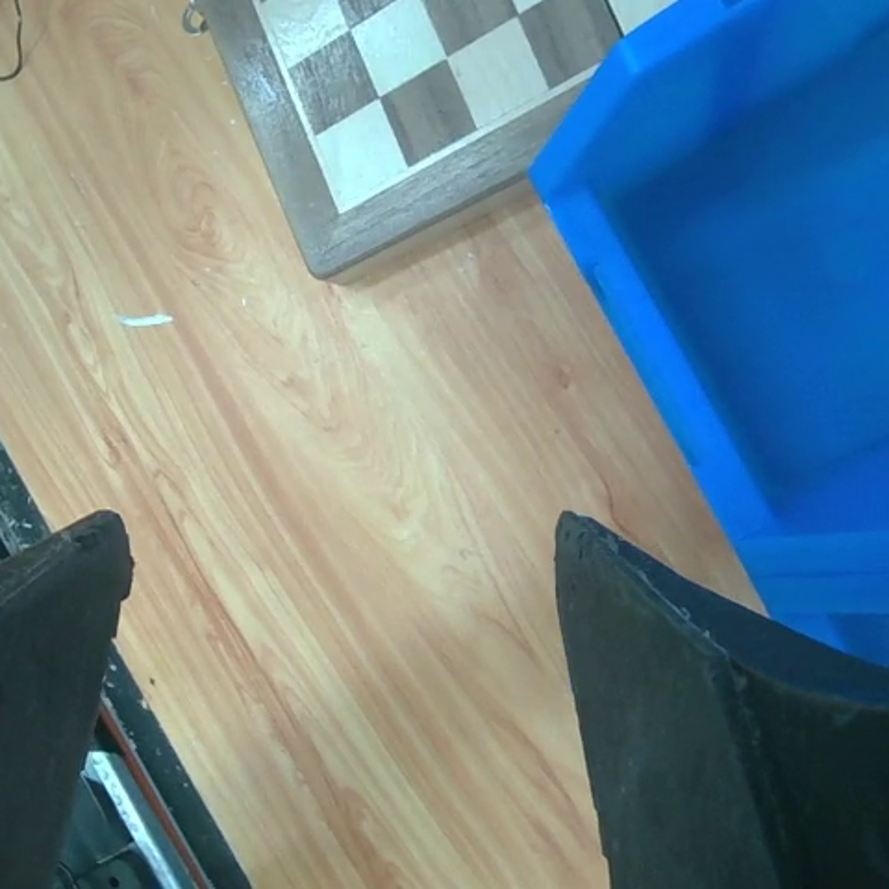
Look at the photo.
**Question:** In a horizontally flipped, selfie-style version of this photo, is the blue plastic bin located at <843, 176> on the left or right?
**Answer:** left

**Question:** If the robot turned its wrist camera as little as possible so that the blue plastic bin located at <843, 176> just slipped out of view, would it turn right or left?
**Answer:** left

